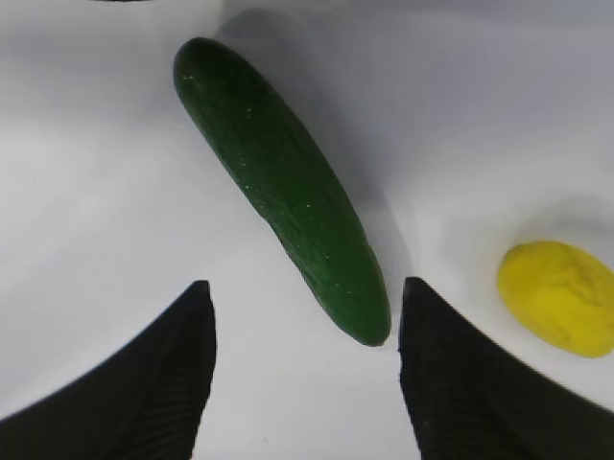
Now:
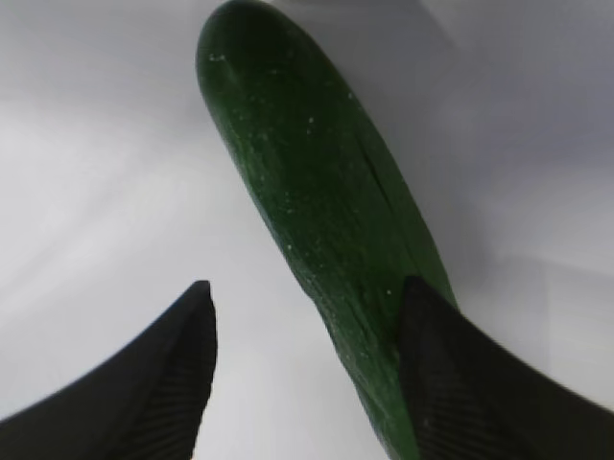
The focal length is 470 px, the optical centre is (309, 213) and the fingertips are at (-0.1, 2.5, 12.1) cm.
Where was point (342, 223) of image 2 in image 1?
[276, 168]
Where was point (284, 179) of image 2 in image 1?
[239, 147]
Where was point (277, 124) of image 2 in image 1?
[229, 114]
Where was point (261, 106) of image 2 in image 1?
[218, 104]
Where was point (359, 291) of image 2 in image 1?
[290, 207]
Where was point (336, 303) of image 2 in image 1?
[278, 216]
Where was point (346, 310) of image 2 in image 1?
[285, 219]
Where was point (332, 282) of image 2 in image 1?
[274, 204]
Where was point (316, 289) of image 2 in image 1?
[265, 211]
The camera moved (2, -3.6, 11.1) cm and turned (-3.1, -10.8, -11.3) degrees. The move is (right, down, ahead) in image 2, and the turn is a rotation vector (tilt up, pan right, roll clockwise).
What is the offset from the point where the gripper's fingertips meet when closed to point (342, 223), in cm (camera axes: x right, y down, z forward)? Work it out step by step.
Same point in image 1: (276, 168)
Lens distortion: small
Corrected for the turn = (276, 168) rotated by (3.1, 10.8, 11.3) degrees = (377, 145)
Disparity in y = 145 - 223 = -78 px
Pixels from centre = 145 - 213 = -68 px
Depth = (focal length · move down - pixels from centre · move ahead) / disparity = (470 · (-3.6) - (-68) · 11.1) / (-78) = (-1692 - (-754.8)) / (-78) = -937.2 / (-78) = 12.0 cm
Right of the camera = (x - centre x) · depth / focal length = (342 - 309) · 12.0 / 470 = 0.8 cm
Down from the camera = (y - centre y) · depth / focal length = (223 - 213) · 12.0 / 470 = 0.3 cm
Offset = (right, down, depth) - fingertips = (0.8, 0.3, 12.0) - (-0.1, 2.5, 12.1) = (0.9, -2.2, -0.1) cm
Would the fingertips close on that exact spot? no
